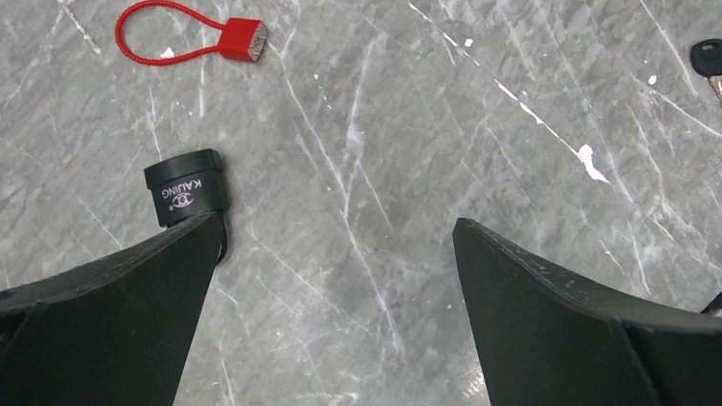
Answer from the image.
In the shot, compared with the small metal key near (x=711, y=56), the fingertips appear lower.
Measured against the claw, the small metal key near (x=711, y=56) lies right.
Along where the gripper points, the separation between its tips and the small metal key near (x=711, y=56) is 18.9 cm.
